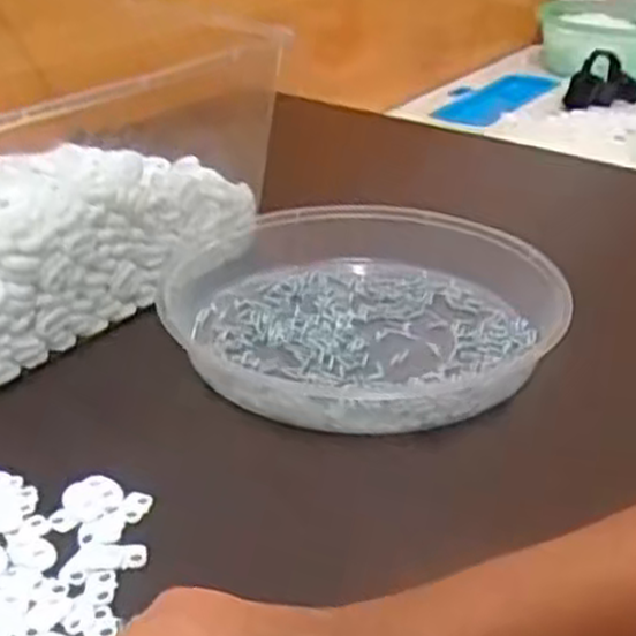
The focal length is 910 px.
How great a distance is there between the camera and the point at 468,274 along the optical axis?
2.058ft

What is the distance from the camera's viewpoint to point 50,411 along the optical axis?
1.677ft

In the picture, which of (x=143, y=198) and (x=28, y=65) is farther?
(x=28, y=65)

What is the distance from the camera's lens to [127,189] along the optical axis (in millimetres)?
530

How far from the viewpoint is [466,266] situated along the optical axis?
62.9 centimetres

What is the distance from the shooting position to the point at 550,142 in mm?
1312

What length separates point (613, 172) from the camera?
0.85 metres

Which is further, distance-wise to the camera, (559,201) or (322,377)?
(559,201)

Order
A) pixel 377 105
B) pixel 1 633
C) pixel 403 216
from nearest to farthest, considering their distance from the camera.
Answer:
1. pixel 1 633
2. pixel 403 216
3. pixel 377 105

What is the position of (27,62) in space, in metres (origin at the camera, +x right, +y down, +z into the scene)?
(-0.247, -0.214, 0.826)

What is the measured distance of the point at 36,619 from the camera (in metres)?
0.35

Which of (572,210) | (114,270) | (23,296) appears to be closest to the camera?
(23,296)

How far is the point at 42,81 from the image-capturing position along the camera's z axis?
33.18 inches

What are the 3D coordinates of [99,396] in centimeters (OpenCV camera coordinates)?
(-12.2, 4.6, 52.0)

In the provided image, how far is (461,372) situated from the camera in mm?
507

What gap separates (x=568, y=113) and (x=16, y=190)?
102.6 centimetres

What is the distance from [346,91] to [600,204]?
90.6cm

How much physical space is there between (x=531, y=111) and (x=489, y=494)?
108.8 cm

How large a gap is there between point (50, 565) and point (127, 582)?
0.109 ft

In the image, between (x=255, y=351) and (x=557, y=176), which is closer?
(x=255, y=351)

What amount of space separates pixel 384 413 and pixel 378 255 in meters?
0.20

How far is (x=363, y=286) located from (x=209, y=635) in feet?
1.38

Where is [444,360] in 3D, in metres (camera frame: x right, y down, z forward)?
(0.074, 0.025, 0.528)
